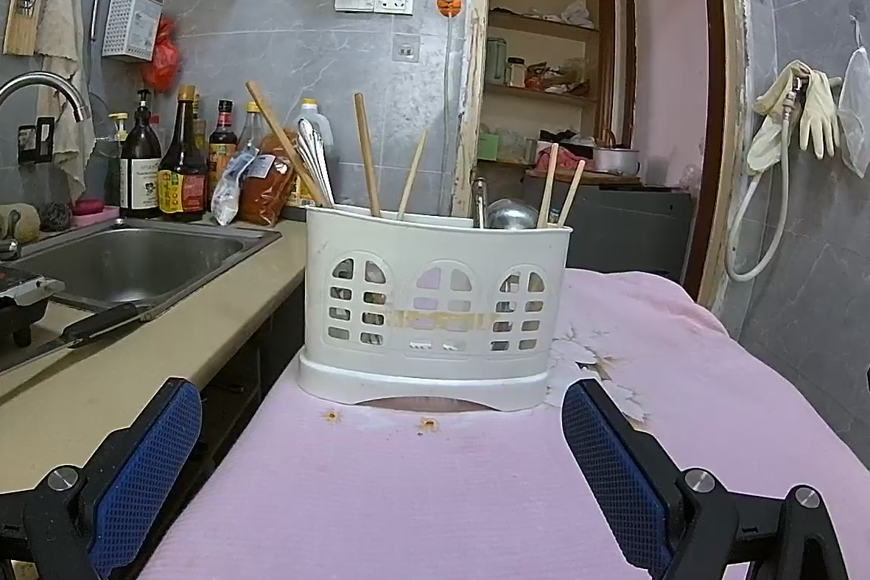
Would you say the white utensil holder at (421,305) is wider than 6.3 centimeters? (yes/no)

yes

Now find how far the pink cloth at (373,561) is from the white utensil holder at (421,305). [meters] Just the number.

0.159

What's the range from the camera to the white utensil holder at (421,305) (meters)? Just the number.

0.283

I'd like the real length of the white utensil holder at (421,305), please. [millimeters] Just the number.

174

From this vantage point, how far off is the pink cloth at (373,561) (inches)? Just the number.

6.6

